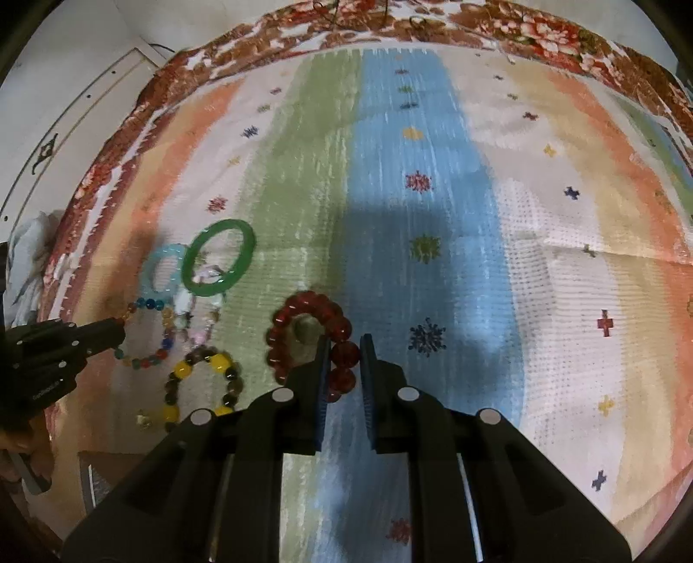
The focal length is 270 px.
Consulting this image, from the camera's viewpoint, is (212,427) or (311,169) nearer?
(212,427)

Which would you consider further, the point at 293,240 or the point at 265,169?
the point at 265,169

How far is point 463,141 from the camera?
20.5 centimetres

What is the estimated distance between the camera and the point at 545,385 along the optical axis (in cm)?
12.0

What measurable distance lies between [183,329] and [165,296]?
45mm

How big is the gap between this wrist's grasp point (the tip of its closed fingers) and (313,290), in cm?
6.2

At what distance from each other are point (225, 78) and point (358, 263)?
1.833 feet

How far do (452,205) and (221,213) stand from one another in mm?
204

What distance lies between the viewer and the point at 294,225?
0.204m

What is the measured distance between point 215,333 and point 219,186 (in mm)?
158

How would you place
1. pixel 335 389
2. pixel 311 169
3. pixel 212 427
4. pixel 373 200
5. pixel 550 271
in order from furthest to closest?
pixel 311 169
pixel 373 200
pixel 550 271
pixel 335 389
pixel 212 427

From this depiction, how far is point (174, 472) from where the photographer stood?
45mm

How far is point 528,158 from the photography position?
185 mm

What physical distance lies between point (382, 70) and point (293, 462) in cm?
44.7

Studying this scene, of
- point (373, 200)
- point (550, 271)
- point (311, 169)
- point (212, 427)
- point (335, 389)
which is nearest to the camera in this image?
point (212, 427)

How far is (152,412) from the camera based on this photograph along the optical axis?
0.527ft

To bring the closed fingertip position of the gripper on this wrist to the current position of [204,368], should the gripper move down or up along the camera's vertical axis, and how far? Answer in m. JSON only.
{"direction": "down", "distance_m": 0.029}

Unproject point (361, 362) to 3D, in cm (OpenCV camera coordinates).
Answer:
(0.6, 3.4, 10.6)

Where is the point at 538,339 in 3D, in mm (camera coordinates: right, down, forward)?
(119, 37, 132)

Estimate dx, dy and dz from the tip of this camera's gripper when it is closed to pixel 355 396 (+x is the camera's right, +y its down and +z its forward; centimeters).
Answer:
(0.4, 3.2, 1.7)

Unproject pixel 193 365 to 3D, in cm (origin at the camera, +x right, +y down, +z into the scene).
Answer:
(-11.7, 6.5, 17.2)

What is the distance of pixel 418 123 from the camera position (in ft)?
0.742

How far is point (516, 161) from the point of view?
7.30 inches

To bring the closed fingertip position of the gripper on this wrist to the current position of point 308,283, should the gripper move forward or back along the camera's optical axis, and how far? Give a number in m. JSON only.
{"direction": "forward", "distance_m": 0.052}

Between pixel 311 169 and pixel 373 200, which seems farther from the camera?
pixel 311 169

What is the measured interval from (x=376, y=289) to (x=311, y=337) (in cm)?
5.1

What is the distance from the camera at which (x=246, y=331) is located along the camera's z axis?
0.576ft
